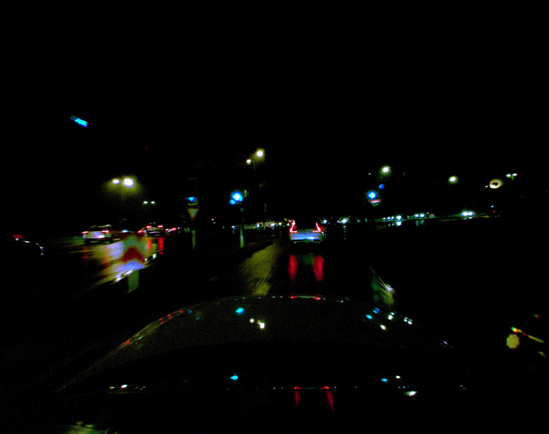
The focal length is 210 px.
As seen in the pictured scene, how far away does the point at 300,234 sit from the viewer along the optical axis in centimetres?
1017

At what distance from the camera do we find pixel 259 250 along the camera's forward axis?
9.84 meters

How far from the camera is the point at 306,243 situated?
33.2 ft

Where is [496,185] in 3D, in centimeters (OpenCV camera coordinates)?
(2172, -298, 2045)

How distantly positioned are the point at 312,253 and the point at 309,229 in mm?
1608

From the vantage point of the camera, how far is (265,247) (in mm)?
10894

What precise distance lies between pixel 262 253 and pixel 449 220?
23155 millimetres

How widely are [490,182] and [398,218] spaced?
25207 millimetres

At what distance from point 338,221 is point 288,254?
98.0 feet

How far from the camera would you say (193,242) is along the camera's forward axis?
49.0ft

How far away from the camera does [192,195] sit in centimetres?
3124

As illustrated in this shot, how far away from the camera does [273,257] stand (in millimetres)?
8063

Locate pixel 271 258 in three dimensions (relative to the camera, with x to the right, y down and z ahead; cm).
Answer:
(-26, 163, 789)

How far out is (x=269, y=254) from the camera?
343 inches

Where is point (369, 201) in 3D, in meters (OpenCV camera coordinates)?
(5.43, -0.87, 12.18)

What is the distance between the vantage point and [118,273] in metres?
6.24

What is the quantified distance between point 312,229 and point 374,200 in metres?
4.77
